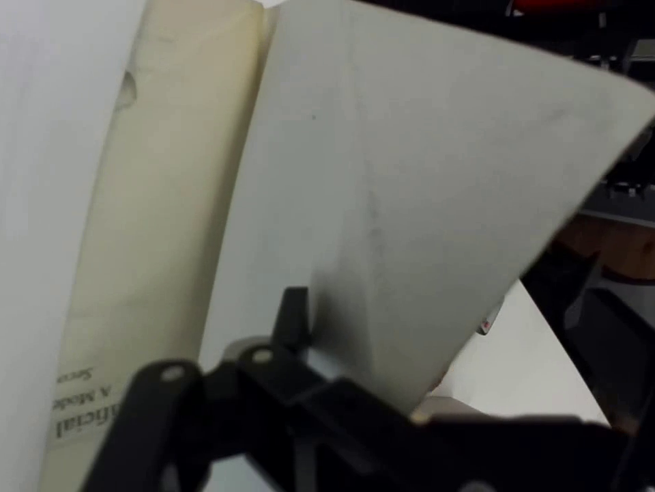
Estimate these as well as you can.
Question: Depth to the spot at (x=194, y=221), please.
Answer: Close to 221 millimeters.

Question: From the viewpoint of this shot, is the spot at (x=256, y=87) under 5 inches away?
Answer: nope

